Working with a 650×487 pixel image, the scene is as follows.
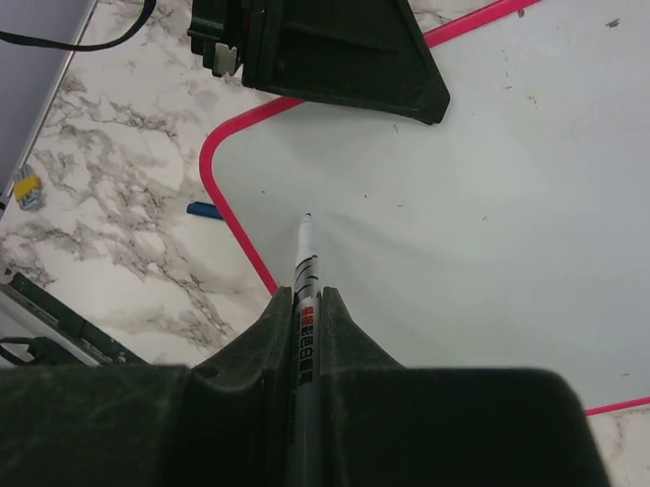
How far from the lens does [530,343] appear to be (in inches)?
9.94

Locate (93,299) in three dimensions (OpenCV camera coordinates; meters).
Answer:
(-0.257, 0.059, 0.434)

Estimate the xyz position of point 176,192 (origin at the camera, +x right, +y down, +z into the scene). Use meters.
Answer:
(-0.159, -0.056, 0.418)

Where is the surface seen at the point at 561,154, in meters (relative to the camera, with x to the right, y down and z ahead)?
(0.112, -0.044, 0.189)

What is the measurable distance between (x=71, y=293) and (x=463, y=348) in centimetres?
42.0

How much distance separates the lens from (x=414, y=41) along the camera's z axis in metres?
0.152

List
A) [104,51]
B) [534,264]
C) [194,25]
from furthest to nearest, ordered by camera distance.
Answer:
[104,51], [534,264], [194,25]

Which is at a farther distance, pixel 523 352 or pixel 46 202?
pixel 46 202

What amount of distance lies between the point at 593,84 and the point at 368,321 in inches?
6.47

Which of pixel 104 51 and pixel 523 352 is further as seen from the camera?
pixel 104 51

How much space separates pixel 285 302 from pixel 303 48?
93 millimetres

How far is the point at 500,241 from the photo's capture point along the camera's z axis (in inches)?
8.39

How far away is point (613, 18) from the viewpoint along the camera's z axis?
15.9 centimetres

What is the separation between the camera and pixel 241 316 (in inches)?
15.18

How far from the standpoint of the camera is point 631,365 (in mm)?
259

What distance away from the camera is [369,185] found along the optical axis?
0.194 metres

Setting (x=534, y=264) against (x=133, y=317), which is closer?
(x=534, y=264)

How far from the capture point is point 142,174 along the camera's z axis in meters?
0.431

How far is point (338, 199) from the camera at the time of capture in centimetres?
19.8

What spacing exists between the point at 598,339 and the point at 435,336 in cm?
10.4

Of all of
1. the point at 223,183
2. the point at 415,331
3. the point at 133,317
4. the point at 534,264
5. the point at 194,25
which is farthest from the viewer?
the point at 133,317

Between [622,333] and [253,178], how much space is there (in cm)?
24.2

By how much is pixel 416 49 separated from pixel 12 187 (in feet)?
1.819
